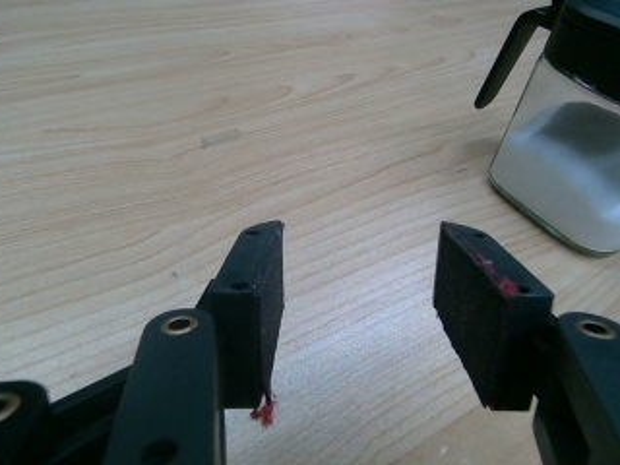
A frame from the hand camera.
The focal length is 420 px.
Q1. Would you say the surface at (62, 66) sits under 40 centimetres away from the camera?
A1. yes

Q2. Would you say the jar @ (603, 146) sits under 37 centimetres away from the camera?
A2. yes

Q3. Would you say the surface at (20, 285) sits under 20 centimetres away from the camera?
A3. yes

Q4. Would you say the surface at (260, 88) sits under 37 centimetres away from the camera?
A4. yes

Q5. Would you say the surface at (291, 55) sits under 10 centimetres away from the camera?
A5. no

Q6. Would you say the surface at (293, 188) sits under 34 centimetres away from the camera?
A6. yes

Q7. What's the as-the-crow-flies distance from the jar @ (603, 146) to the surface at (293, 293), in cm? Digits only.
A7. 13.5

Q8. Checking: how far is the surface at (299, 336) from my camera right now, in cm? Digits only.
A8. 14.6

